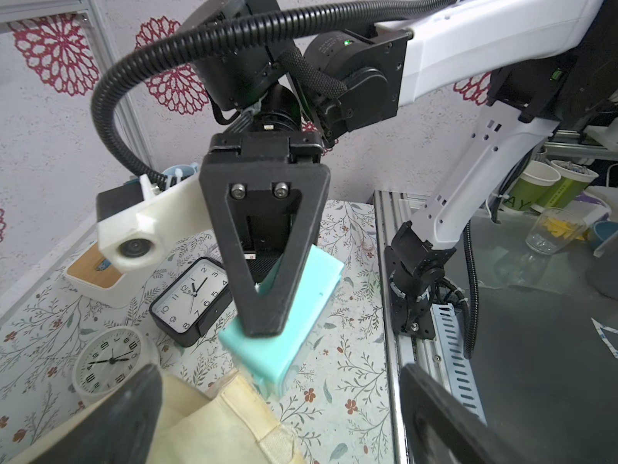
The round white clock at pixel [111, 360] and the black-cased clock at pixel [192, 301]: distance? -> approximately 5.6 in
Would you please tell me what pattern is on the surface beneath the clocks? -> Flowers and leafy sprigs
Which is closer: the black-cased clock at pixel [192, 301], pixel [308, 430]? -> pixel [308, 430]
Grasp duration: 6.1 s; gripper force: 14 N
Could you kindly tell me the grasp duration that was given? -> 6.1 s
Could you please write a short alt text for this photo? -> A robot arm grips a block-shaped object above a table with two clocks on it.
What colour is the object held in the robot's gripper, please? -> Light turquoise
